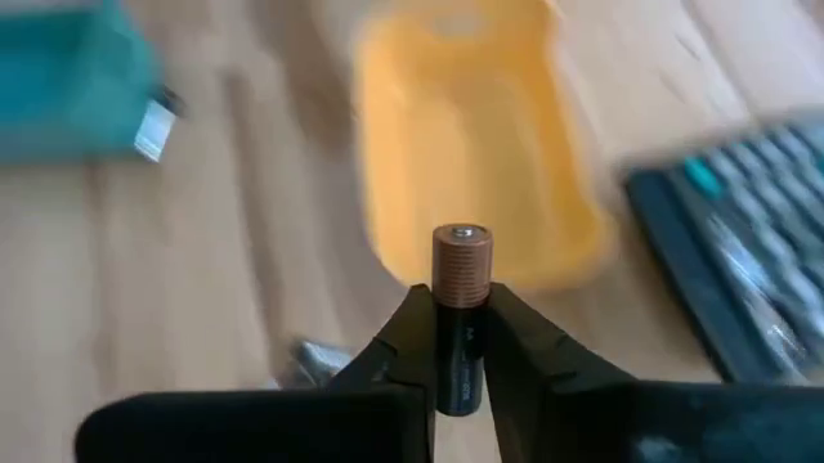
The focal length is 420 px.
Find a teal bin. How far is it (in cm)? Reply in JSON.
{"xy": [84, 103], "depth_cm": 23.3}
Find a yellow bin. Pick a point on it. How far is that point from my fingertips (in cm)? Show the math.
Where the fingertips would meet: pixel (458, 305), depth ~ 10.9 cm
Yellow bin: pixel (468, 153), depth ~ 25.5 cm
Forward = object depth - fingertip depth = 25.5 - 10.9 = 14.6 cm
Right of the fingertips ~ 2.0 cm
Down from the fingertips ~ -6.8 cm
Distance = sqrt(forward**2 + right**2 + down**2) = sqrt(14.6**2 + 2.0**2 + (-6.8)**2) = 16.2 cm
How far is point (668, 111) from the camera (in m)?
0.252
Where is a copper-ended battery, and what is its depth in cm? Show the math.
Pixel: (461, 242)
Opposite edges: (462, 224), (462, 414)
Span in pixels = 414 - 224 = 190 px
Physical span ~ 4.4 cm
Distance from the camera = focal length * physical span / span in pixels = 420 * 4.4 / 190 = 9.7 cm
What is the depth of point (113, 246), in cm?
26.5
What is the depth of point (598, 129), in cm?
25.4
